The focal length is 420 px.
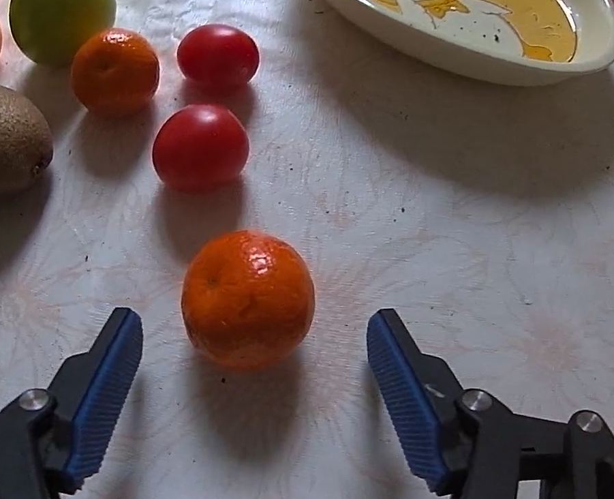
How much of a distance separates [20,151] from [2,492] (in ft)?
0.400

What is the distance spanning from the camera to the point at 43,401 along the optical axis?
0.068 metres

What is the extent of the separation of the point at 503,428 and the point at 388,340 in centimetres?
4.0

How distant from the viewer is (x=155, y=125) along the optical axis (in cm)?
15.6

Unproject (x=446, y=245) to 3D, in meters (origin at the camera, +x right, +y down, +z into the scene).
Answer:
(0.050, -0.001, 0.145)

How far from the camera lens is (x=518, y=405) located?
0.410 feet

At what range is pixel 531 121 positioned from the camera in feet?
0.551

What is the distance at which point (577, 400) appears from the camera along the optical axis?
125 millimetres

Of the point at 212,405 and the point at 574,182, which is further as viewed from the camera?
the point at 574,182

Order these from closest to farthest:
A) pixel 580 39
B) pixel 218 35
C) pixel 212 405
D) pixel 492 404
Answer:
pixel 492 404
pixel 212 405
pixel 218 35
pixel 580 39

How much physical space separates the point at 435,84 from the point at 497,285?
0.092 metres

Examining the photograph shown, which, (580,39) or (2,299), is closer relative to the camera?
(2,299)

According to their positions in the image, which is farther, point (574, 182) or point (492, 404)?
point (574, 182)

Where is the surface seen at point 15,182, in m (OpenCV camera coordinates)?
(-0.107, -0.023, 0.126)

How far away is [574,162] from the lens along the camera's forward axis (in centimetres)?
16.2

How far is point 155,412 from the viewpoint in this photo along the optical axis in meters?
0.118

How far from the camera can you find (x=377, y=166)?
0.506ft

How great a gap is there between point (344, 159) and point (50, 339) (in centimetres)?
12.5

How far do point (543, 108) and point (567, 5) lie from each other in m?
0.100

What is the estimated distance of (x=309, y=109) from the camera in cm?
16.2

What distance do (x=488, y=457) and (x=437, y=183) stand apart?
110 mm

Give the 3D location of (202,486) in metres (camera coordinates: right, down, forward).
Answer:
(-0.029, 0.073, 0.111)

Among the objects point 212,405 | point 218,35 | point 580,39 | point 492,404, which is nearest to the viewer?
point 492,404
